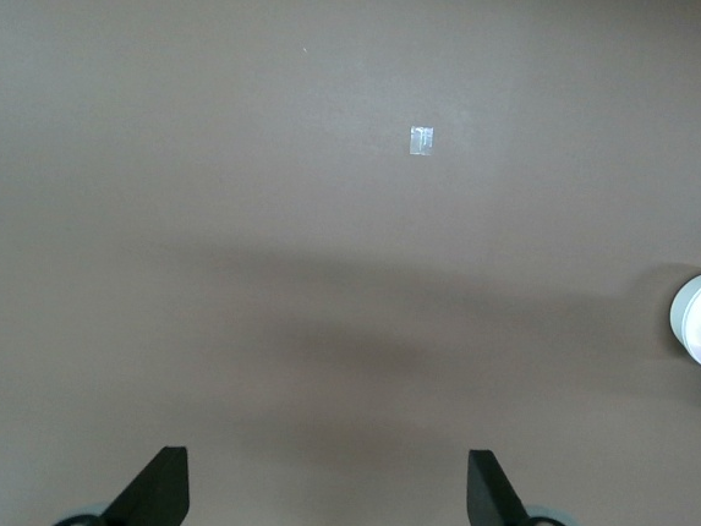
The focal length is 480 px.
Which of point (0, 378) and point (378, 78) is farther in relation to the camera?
point (0, 378)

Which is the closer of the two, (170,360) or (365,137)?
(365,137)

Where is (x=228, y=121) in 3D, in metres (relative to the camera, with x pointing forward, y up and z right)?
(0.550, 0.161, -0.140)

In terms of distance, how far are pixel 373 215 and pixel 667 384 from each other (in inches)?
16.46

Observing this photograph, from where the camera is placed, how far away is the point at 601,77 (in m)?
0.514

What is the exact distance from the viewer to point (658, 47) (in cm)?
50.5

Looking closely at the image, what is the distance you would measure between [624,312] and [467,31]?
0.373 meters

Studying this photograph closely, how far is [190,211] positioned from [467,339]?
1.216 feet

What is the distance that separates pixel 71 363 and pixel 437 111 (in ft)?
1.826

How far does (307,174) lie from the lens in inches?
21.86

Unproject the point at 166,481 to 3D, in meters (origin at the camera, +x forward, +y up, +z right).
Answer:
(0.133, -0.062, -0.052)

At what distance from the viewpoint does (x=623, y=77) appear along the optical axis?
51.3 centimetres

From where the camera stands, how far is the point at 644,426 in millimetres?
578

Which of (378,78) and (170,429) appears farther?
(170,429)

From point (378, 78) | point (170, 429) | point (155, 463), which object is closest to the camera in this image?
point (155, 463)

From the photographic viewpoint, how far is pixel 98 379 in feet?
2.029

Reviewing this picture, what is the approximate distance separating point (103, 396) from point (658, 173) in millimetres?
736

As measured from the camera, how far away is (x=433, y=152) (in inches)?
21.31

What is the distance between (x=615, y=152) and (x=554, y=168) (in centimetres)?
6.9

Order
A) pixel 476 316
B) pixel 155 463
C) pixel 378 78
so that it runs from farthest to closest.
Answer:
1. pixel 476 316
2. pixel 378 78
3. pixel 155 463

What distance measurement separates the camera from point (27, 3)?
0.536 m

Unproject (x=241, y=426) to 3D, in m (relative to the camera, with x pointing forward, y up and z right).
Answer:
(0.614, -0.214, -0.142)

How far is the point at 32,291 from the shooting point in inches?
23.68
